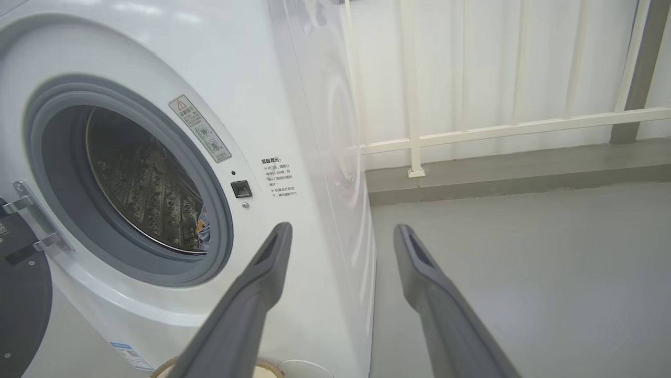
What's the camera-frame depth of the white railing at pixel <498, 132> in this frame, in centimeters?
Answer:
Maybe 93.1 cm.
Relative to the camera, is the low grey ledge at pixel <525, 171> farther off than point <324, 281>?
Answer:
Yes.
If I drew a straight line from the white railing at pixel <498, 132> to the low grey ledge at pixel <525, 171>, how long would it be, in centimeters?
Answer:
Estimated: 17.9 cm.
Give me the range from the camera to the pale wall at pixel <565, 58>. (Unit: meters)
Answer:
Close to 0.838 m.
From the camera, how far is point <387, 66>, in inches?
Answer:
That's 36.5 in.
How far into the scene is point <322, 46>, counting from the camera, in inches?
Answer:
That's 13.9 in.
